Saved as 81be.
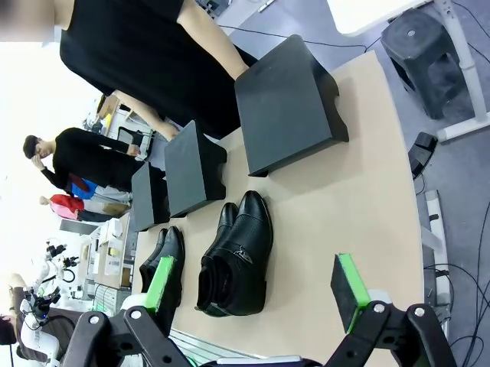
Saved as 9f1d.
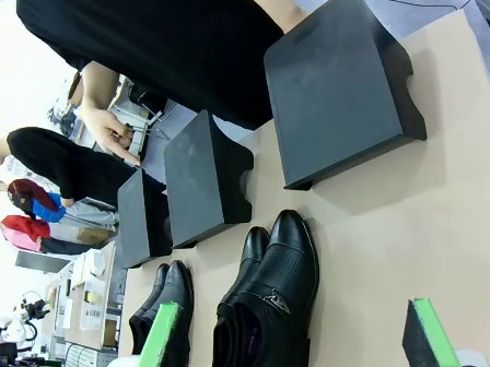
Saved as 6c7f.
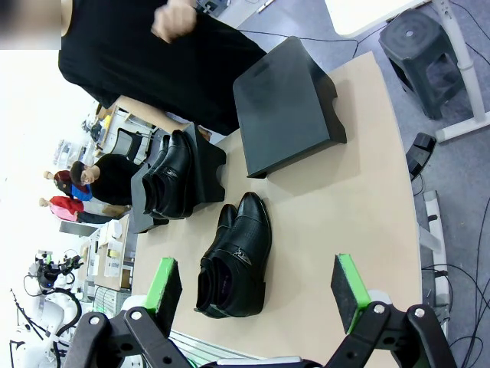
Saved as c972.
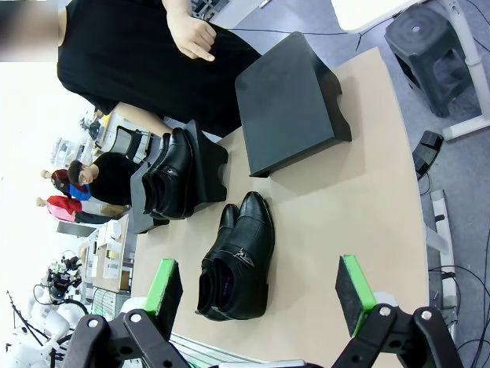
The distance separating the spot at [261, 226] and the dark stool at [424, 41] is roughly 94 centimeters.
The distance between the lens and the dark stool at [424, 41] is 84 centimeters.
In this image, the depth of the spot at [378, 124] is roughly 46 centimeters.
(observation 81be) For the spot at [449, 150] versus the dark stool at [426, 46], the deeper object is the spot at [449, 150].
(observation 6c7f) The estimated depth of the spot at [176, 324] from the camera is 79 centimeters.
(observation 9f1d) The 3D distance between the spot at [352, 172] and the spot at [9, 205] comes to 476 centimeters.
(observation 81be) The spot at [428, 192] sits 109 centimeters from the camera.
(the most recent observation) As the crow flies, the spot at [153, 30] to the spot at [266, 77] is 37 centimeters.
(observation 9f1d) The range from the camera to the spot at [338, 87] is 53 centimeters.
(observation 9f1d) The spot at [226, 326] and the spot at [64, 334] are 243 centimeters apart.
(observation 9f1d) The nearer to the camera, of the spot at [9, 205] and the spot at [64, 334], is the spot at [64, 334].
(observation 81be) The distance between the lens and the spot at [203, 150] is 76 centimeters.
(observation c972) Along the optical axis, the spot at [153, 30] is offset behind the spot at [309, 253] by 18 centimeters.
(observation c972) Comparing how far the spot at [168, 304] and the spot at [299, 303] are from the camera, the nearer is the spot at [168, 304].
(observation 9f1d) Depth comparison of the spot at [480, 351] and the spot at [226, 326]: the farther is the spot at [226, 326].
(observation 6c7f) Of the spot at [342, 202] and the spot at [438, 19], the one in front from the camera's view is the spot at [342, 202].
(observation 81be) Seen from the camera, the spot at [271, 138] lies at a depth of 55 centimeters.
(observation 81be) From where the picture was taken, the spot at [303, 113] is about 49 centimeters away.
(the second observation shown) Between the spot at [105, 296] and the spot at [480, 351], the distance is 211 centimeters.
